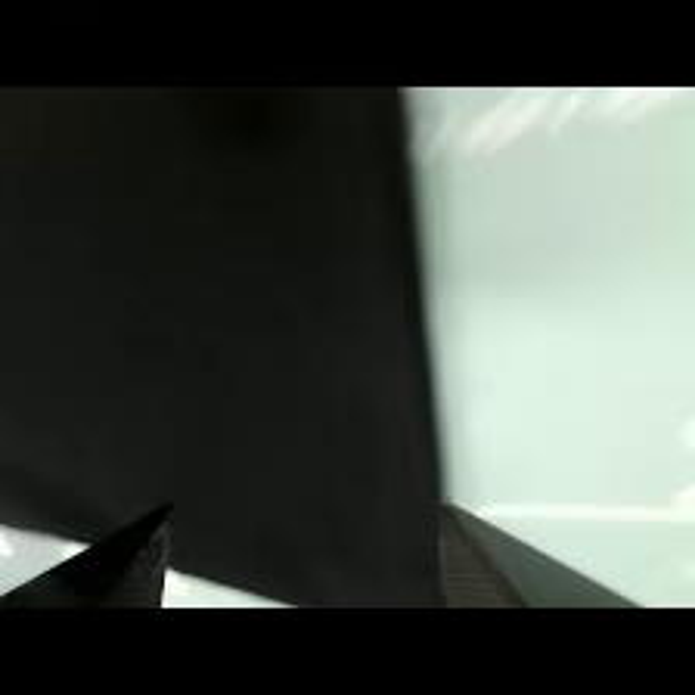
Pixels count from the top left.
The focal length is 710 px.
Input: Hey, which is nearer the camera, pixel (525, 339) or pixel (103, 122)?
Output: pixel (525, 339)
Input: If you measured from the camera, would pixel (364, 529) or pixel (522, 280) be closer?
Output: pixel (522, 280)
Input: Distance of pixel (408, 122) from the lens in inches? Roughly is fine. Digits only.
Output: 8
Input: Work out which of pixel (103, 184) and pixel (637, 274) is closer to the camera.
Output: pixel (637, 274)
Input: What distance separates pixel (364, 529) from pixel (525, 339) in inches? Roughly is fine. Digits only.
Output: 4
Input: Report the point-to-point distance between pixel (408, 122) and pixel (103, 184). Answer in inches. Roughly is fine. Digits only.
Output: 5
